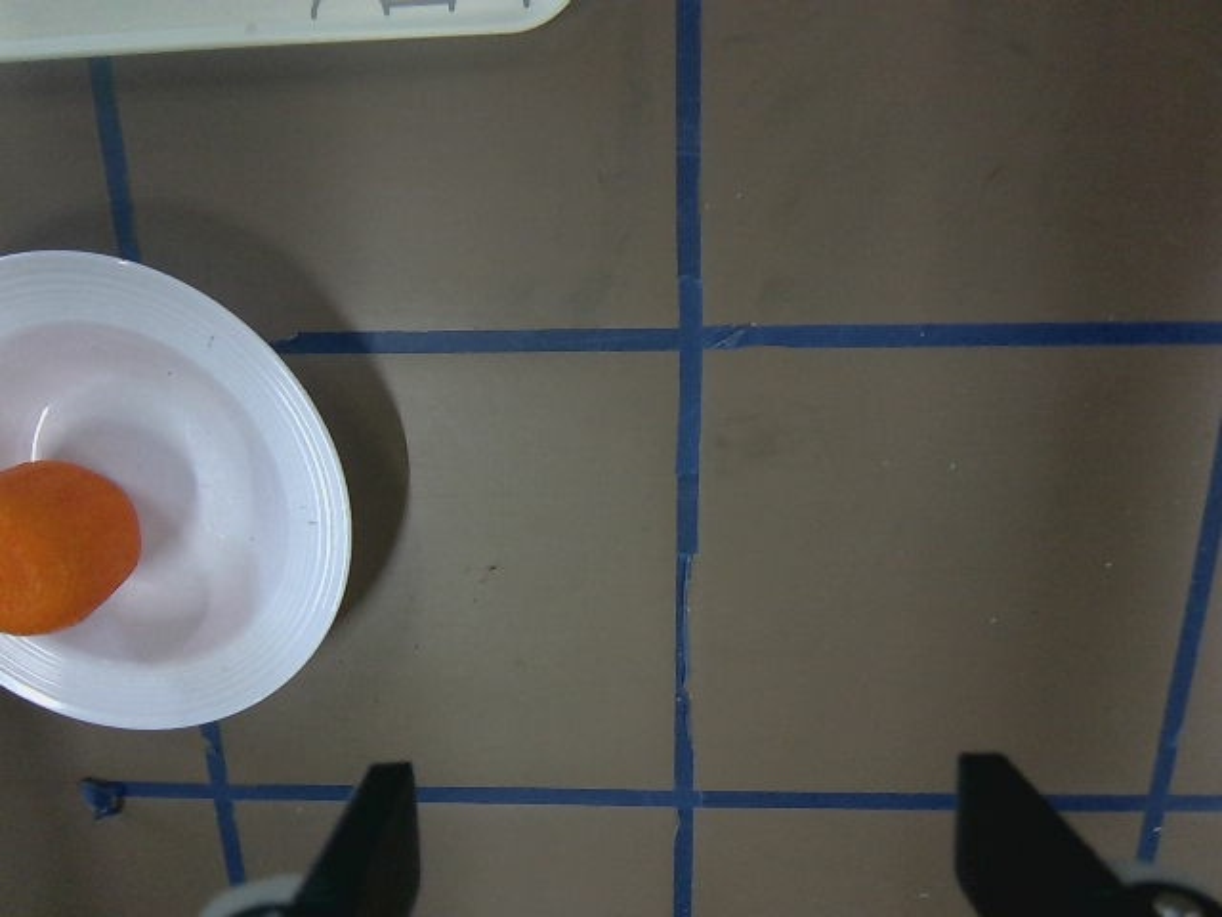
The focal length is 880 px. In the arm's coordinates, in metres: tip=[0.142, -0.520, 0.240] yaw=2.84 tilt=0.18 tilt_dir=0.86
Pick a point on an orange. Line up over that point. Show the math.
Orange: pixel (69, 526)
Where the gripper would land: (682, 445)
Error right in the image ~ -0.260 m
Error up in the image ~ -0.023 m
Image right, in the arm's axes = (cos(yaw), sin(yaw)) = (cos(2.84), sin(2.84)) = (-0.955, 0.297)
Image up, in the arm's axes = (-sin(yaw), cos(yaw)) = (-0.297, -0.955)
Move = error right * image right + error up * image up = -0.260 * (-0.955, 0.297) + (-0.023) * (-0.297, -0.955) = (0.255, -0.055) m
Goal = tip + move = (0.142, -0.520) + (0.255, -0.055) = (0.397, -0.575) m
Length of the move = sqrt(0.255**2 + (-0.055)**2) = 0.261 m
Lined up already (within 0.02 m)? 0.261 >= 0.02, so no
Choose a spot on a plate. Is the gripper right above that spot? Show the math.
Plate: pixel (134, 381)
Where the gripper would land: (682, 445)
Error right in the image ~ -0.244 m
Error up in the image ~ 0.033 m
Image right, in the arm's axes = (cos(yaw), sin(yaw)) = (cos(2.84), sin(2.84)) = (-0.955, 0.297)
Image up, in the arm's axes = (-sin(yaw), cos(yaw)) = (-0.297, -0.955)
Move = error right * image right + error up * image up = -0.244 * (-0.955, 0.297) + 0.033 * (-0.297, -0.955) = (0.223, -0.104) m
Goal = tip + move = (0.142, -0.520) + (0.223, -0.104) = (0.365, -0.624) m
Length of the move = sqrt(0.223**2 + (-0.104)**2) = 0.246 m
Lined up (within 0.02 m)? 0.246 >= 0.02, so no
